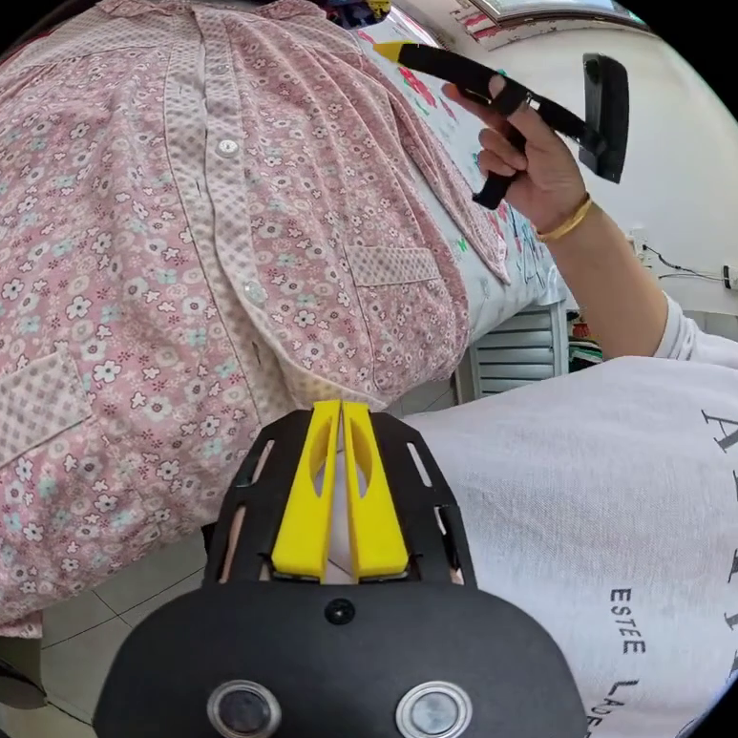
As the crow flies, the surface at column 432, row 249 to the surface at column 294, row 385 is 23.6 cm.
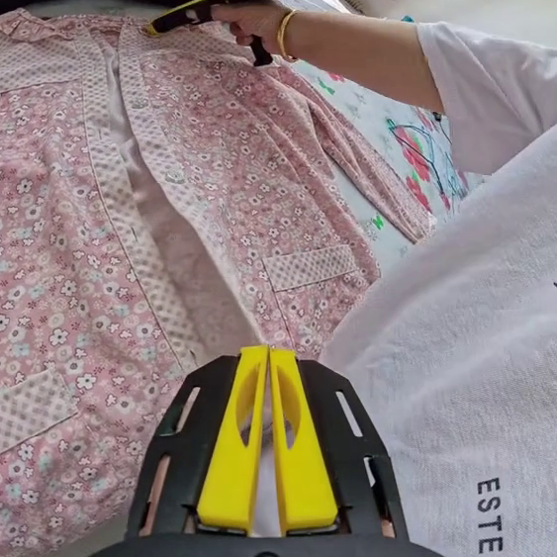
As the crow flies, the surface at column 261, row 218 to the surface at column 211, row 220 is 5.8 cm.
